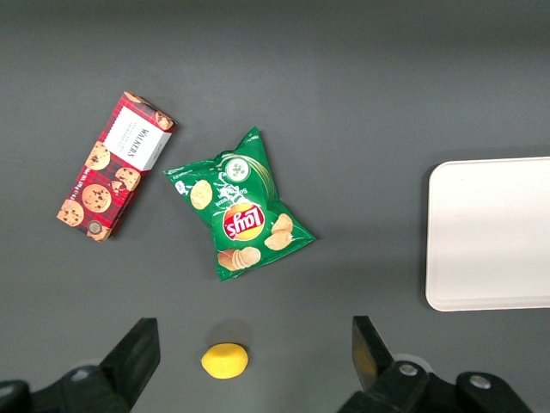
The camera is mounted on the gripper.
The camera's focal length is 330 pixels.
So how far away from us is the spot at pixel <483, 113> in this picture (centimetres)?
51.8 cm

How far is it from the spot at pixel <445, 249> over to the spot at pixel <233, 331> (centimetres)?
39.1 cm

Quick one: depth of the spot at pixel <290, 206> (centimetres)?
54.6 cm

camera to the spot at pixel <52, 89> distance pls
(in centimetres)
50.9 cm

The spot at pixel <233, 331> is how far from the camera (centimetres)?
58.9 cm

Find the depth of the spot at pixel <445, 249>. (in centimetres)
55.5 cm

